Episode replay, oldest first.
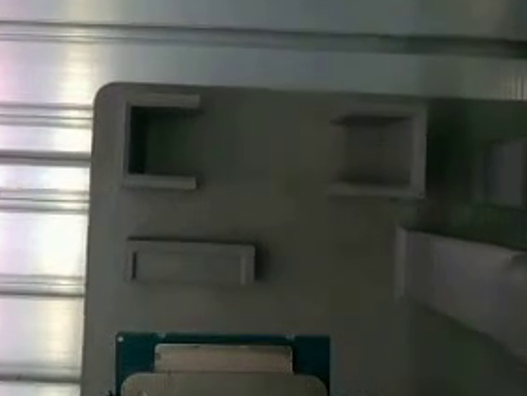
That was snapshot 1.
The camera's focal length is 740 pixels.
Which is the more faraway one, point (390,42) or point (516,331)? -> Point (390,42)
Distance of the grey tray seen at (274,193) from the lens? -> 341 mm
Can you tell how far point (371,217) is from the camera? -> 346 mm
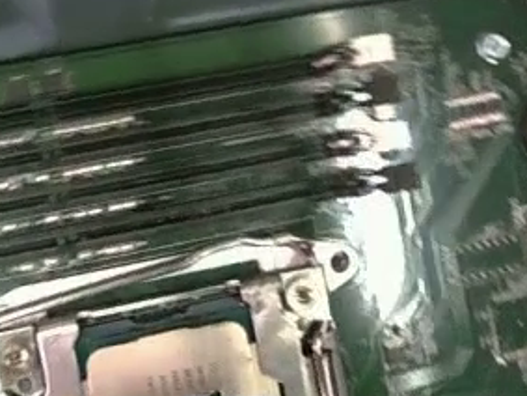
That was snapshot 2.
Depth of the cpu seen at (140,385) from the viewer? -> 175 mm
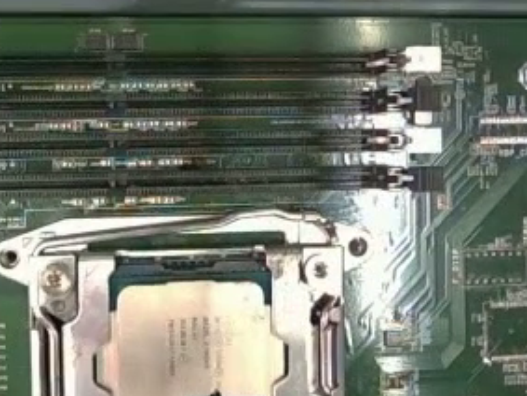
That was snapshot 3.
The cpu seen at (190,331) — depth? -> 195 mm
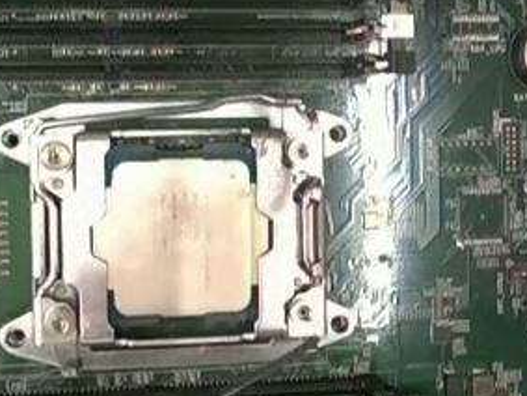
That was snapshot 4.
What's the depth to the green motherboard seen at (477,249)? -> 236 mm
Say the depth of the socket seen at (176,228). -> 207 mm
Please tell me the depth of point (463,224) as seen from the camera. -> 235 mm
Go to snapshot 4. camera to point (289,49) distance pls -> 216 mm
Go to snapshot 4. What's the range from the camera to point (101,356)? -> 212 mm
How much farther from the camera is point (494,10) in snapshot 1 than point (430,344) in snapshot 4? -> 121 mm
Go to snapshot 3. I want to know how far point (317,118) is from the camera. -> 204 mm
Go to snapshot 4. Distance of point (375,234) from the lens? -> 228 mm
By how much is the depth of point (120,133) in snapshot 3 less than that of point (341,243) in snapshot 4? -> 32 mm
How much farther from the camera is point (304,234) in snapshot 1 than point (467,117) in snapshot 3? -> 127 mm
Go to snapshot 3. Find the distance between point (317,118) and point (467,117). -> 45 mm
